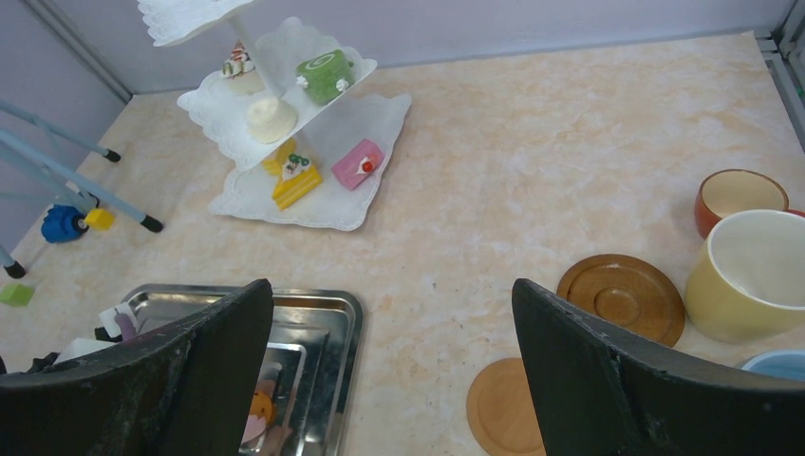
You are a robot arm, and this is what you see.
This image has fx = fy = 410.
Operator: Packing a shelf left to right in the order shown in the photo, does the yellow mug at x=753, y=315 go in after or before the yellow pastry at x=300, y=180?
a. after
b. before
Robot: a.
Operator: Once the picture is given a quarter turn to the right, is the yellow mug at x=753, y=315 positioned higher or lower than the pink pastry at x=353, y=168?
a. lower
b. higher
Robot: a.
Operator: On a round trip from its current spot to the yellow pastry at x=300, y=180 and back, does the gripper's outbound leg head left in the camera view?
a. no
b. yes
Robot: b.
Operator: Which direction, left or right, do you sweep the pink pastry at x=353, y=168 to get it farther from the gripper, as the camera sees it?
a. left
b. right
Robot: a.
